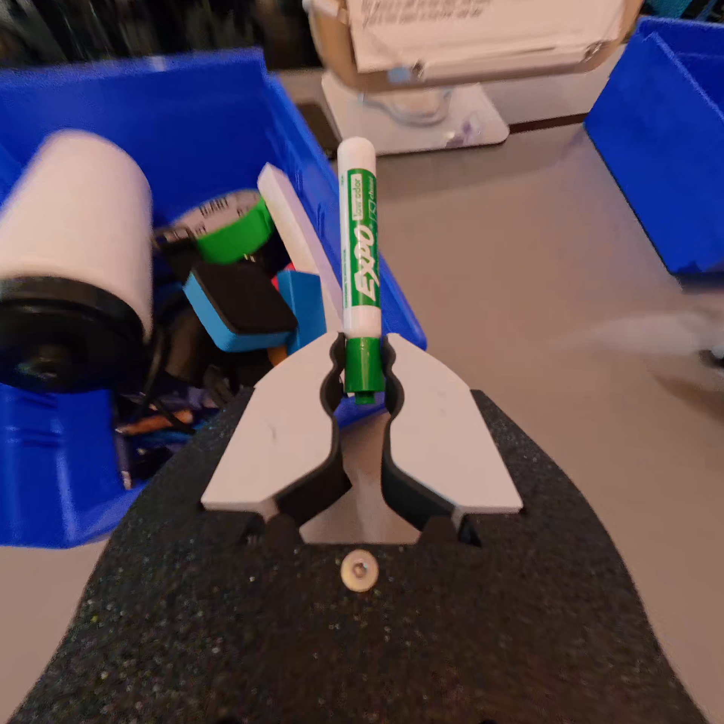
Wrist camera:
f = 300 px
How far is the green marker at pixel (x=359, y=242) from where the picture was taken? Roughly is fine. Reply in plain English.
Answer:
From where the picture was taken, the green marker at pixel (x=359, y=242) is about 13 cm away.
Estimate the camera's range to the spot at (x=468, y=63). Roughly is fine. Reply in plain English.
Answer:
The camera's distance to the spot at (x=468, y=63) comes out to 26 cm.
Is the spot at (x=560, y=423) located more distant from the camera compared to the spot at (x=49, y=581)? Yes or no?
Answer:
Yes
